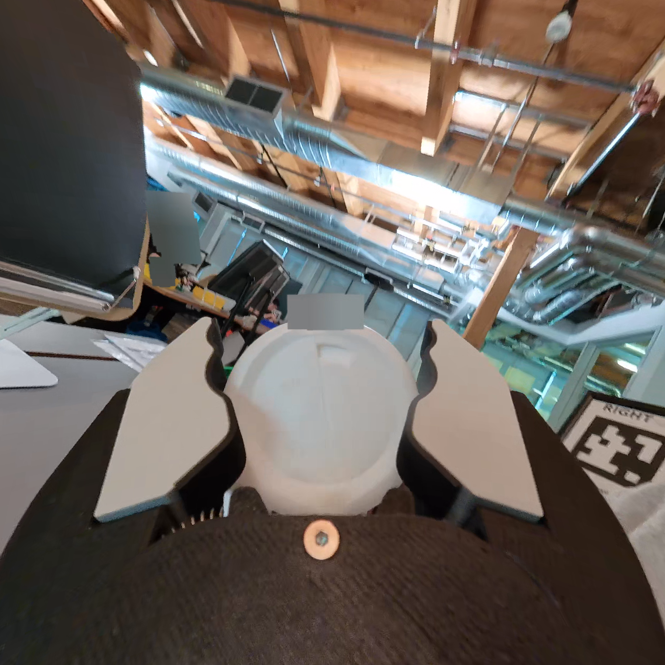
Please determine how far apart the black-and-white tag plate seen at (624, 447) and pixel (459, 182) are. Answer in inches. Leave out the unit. 98
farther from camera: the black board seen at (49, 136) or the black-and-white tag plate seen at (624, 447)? black-and-white tag plate
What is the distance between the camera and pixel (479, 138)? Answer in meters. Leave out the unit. 3.06
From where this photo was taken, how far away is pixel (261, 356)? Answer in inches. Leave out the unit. 4
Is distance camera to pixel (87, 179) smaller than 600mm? yep
